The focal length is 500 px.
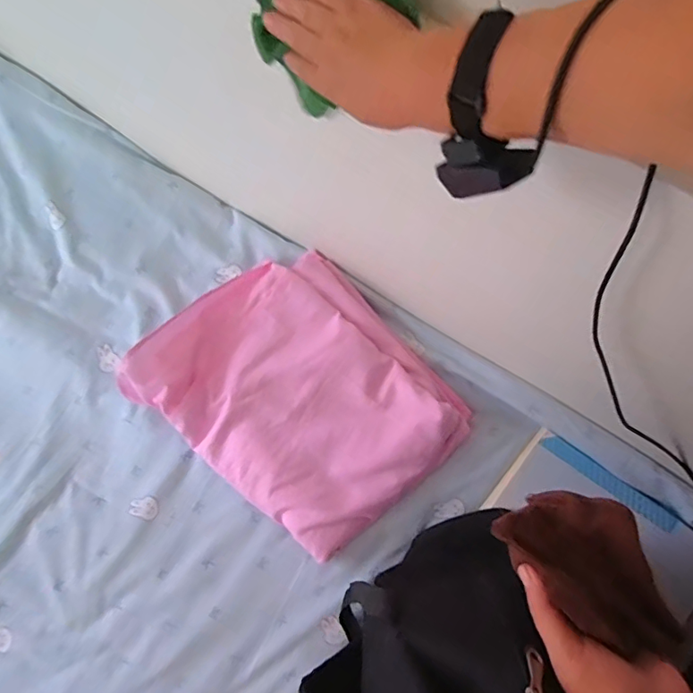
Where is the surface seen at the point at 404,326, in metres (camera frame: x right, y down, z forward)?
(0.087, -0.028, 0.748)

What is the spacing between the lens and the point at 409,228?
826mm

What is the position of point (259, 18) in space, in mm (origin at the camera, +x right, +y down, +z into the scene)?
(-75, -287, 462)

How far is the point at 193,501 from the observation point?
73.6 centimetres

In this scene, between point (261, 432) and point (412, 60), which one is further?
point (261, 432)

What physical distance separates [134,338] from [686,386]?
74.2 cm

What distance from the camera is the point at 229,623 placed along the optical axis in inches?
27.08

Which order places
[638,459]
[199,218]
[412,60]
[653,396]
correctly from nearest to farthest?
[412,60], [653,396], [638,459], [199,218]

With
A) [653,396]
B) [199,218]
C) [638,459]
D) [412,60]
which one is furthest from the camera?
[199,218]

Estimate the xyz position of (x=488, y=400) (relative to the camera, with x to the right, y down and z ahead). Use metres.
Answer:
(0.206, 0.078, 0.712)

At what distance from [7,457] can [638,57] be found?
89.2cm

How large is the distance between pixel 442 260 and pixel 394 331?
16.9 cm

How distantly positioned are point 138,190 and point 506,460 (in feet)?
2.332

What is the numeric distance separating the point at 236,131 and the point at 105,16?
8.85 inches

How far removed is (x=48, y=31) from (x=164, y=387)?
0.572 metres

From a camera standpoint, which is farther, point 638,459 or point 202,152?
point 202,152

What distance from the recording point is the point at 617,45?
0.239m

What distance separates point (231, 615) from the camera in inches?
27.17

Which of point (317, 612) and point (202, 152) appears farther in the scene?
point (202, 152)

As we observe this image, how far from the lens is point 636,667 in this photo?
291 mm

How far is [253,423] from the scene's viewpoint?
69.2cm

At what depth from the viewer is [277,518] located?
27.63 inches

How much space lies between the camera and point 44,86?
869mm
